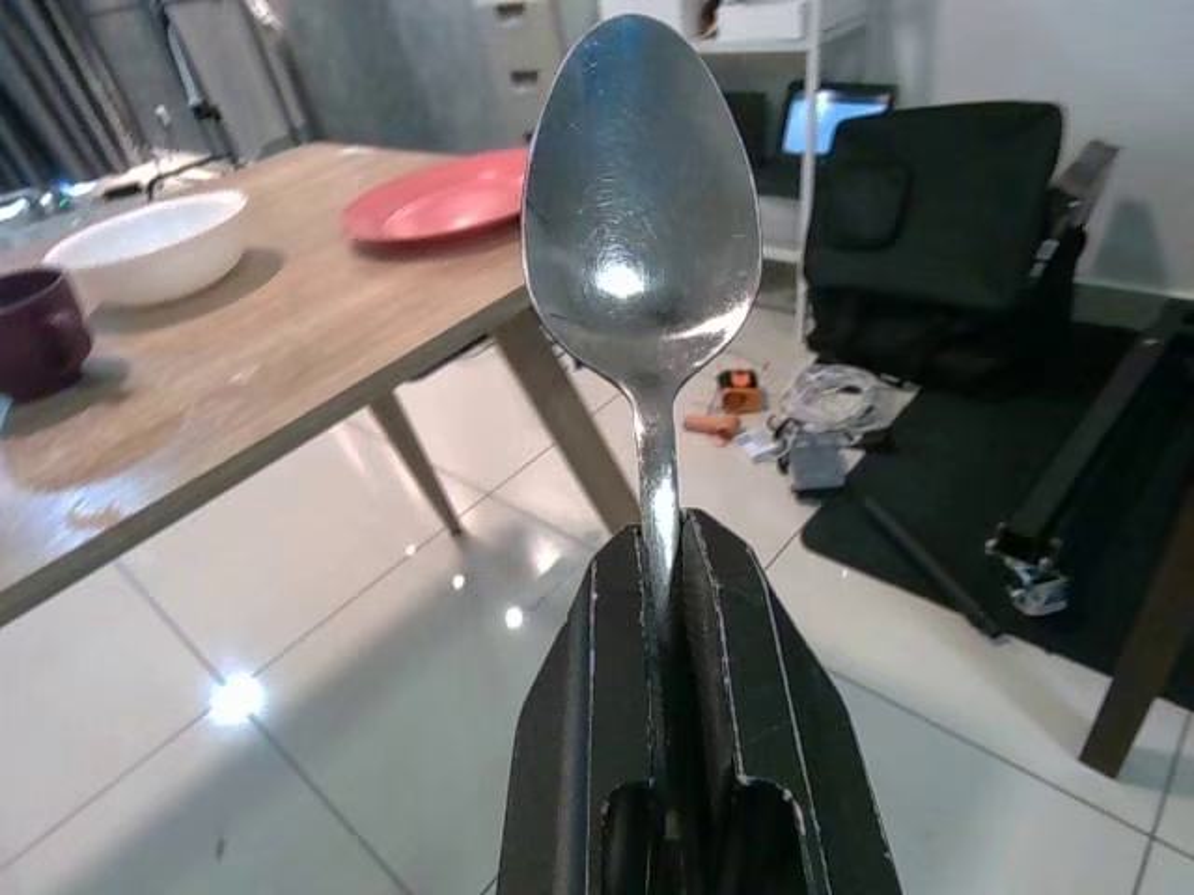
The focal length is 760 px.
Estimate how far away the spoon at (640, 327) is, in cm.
13.2
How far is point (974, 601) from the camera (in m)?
0.966
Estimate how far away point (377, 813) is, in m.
0.907
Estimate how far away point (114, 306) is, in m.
0.577
